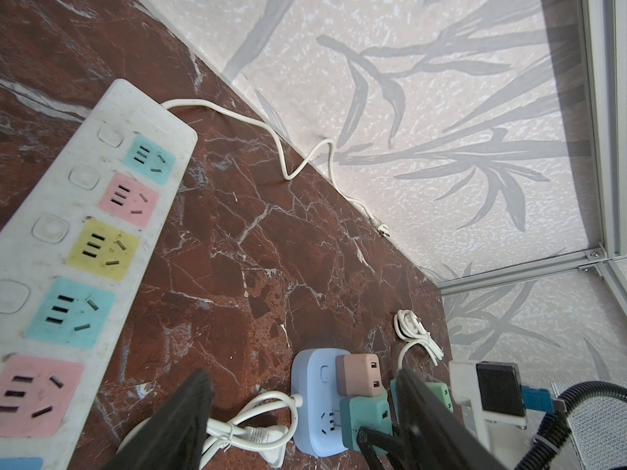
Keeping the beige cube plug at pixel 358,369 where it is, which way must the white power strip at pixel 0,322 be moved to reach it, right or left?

right

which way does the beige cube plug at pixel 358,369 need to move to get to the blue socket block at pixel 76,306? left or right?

left

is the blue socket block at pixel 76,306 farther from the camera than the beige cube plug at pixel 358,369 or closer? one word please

closer

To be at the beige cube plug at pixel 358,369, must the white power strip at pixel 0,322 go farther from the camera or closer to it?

farther

